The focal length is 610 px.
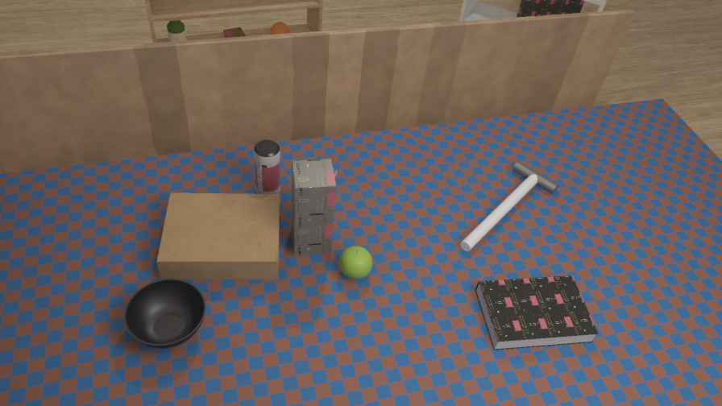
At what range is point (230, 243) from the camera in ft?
3.899

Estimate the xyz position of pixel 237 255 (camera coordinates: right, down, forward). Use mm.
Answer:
(-236, 101, 1170)

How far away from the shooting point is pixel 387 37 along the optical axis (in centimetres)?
166.0

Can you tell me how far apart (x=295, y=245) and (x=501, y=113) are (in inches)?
40.84

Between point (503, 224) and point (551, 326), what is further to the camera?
point (503, 224)

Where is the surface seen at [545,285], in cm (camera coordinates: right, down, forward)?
(36.7, 16.4, 122.1)

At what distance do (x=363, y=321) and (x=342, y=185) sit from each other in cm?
36.0

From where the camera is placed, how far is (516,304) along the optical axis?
3.886 feet

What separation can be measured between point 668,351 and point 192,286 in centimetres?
90.9

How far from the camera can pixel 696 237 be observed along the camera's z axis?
1.393m

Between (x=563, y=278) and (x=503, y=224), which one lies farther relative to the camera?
(x=503, y=224)

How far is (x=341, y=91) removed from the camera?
175.2cm

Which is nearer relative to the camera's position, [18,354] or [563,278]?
[18,354]

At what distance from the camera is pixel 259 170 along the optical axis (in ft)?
4.247

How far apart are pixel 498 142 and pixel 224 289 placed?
78.5cm

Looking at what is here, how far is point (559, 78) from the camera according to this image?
1.949 meters

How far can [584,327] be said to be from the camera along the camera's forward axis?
116.1cm
